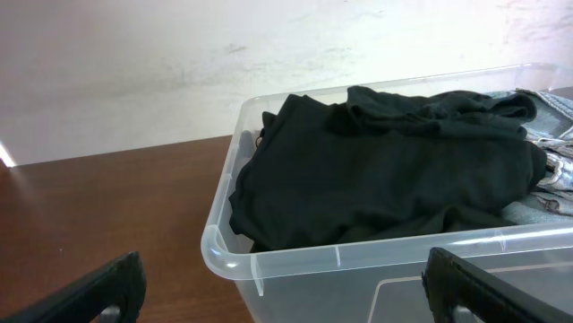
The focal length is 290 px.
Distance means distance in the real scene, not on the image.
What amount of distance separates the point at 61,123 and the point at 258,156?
550 mm

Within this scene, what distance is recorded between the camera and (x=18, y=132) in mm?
583

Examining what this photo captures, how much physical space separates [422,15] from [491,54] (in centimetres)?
18.1

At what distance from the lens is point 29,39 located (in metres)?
0.501

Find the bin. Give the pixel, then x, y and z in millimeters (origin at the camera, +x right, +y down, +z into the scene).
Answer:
[269,260], at (-9, 49, 146)

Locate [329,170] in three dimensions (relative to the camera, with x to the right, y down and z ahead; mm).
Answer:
(31, 6, 219)

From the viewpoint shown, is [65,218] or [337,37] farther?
[337,37]

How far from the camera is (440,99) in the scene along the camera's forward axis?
311 millimetres

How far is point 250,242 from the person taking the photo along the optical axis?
0.200m

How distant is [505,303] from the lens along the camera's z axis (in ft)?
0.202

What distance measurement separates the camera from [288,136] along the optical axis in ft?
0.902

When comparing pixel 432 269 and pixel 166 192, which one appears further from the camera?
pixel 166 192

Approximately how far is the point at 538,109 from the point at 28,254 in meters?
0.632

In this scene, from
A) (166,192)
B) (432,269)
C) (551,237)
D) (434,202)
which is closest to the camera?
(432,269)

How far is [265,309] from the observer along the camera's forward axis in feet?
0.584

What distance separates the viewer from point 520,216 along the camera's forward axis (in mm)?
209

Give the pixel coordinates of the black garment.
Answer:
(385, 170)

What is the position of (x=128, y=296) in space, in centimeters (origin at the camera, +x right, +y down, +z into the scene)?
(-4.7, 4.0, 8.5)

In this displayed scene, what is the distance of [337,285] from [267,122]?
0.666 feet
